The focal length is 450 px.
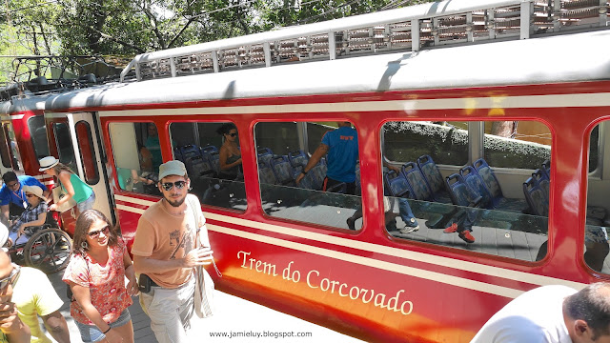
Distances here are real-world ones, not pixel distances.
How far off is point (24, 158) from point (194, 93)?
4.87 meters

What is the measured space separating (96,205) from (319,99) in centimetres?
402

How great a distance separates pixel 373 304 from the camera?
3.55 metres

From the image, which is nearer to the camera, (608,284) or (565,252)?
(608,284)

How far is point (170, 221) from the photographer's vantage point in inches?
126

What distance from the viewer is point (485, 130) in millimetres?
5234

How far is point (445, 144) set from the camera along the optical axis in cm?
796

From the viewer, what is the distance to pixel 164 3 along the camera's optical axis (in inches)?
647

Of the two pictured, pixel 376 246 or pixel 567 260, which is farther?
pixel 376 246

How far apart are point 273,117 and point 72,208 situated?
416 cm

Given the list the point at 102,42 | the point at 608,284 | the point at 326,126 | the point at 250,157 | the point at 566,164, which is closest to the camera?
the point at 608,284

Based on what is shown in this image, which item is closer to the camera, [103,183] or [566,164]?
[566,164]

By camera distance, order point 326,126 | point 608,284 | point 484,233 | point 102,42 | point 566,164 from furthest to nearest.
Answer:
point 102,42 → point 326,126 → point 484,233 → point 566,164 → point 608,284

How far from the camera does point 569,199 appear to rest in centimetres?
262

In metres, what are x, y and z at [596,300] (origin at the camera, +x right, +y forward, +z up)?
(1.08, 1.68, -0.48)

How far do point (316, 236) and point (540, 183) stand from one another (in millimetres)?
1985

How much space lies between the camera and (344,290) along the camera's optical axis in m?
3.71

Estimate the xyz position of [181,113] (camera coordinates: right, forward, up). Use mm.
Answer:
(-1253, 4605, 585)

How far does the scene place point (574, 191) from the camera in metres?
2.60

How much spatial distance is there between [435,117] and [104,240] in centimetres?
235

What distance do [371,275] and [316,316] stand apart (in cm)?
80

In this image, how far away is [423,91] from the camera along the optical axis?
2.98m

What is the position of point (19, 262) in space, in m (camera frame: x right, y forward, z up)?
(-4.00, 6.36, -1.28)
